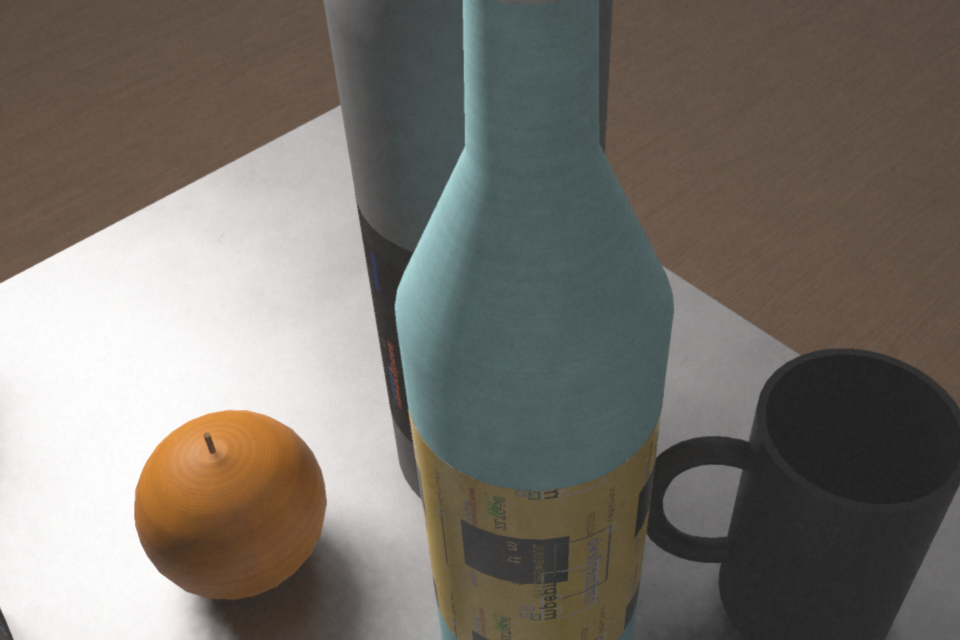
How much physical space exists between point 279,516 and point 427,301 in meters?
0.166

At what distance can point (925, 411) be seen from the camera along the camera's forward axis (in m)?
0.374

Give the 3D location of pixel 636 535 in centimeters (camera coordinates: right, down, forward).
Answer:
(4.9, 6.8, 34.1)

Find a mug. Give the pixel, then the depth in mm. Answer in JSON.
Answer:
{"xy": [808, 532], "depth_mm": 353}

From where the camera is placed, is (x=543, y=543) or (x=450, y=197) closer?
(x=450, y=197)

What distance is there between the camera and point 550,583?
0.330m

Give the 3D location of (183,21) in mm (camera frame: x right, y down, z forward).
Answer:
(-580, -583, 2106)

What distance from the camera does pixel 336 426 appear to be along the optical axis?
19.83 inches

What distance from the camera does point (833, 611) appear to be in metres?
0.379

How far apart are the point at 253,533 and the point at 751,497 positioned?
7.14 inches

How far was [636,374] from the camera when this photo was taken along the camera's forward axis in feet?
0.899

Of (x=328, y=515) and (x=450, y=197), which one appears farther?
(x=328, y=515)

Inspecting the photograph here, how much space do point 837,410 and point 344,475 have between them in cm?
21.4

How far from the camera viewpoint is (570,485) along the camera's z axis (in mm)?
294

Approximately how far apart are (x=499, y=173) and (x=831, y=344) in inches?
51.21

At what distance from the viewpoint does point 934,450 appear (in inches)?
14.77

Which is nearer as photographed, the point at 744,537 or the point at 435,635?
the point at 744,537

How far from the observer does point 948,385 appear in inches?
55.08
